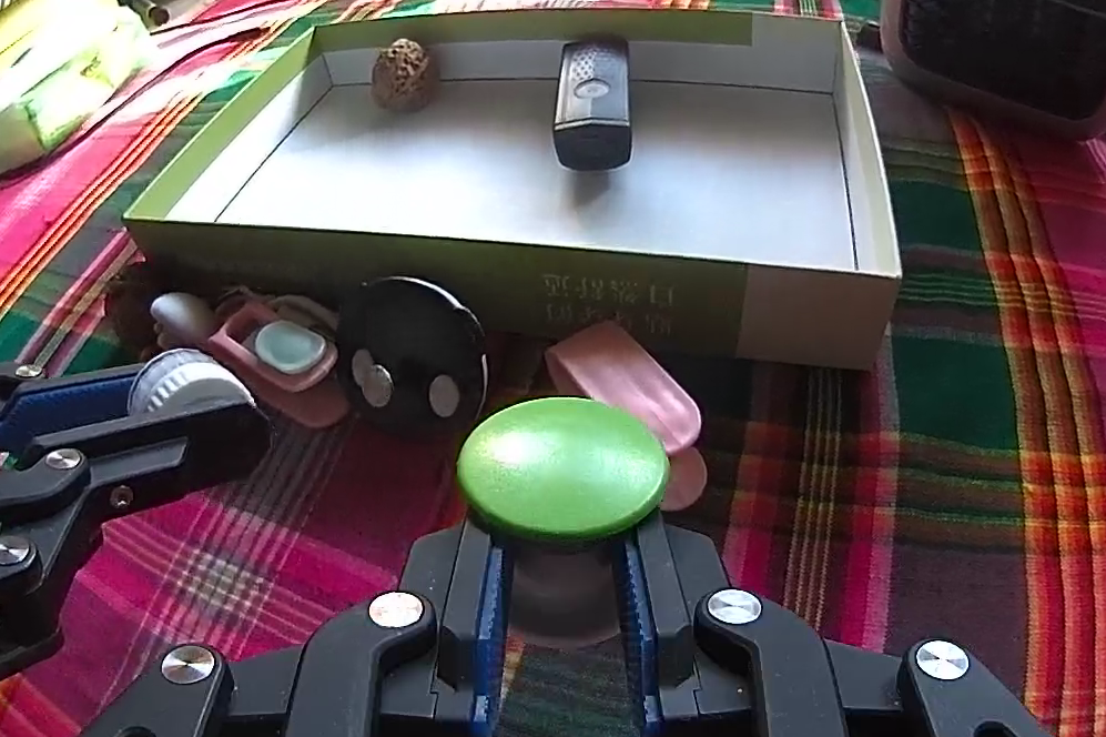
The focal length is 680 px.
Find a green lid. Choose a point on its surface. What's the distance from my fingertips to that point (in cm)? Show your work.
Where the fingertips would meet: pixel (560, 493), depth: about 12.9 cm
Green lid: pixel (549, 470), depth: about 10.2 cm
Ahead = object depth - fingertip depth = 10.2 - 12.9 = -2.7 cm
Right of the fingertips: about -0.2 cm
Down from the fingertips: about -1.1 cm
Total distance = sqrt(ahead^2 + right^2 + down^2) = sqrt((-2.7)^2 + (-0.2)^2 + (-1.1)^2) = 2.9 cm
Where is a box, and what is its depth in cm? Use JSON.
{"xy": [740, 234], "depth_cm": 20.7}
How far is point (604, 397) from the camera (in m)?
0.146
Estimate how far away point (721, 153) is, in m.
0.236
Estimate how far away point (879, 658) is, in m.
0.069
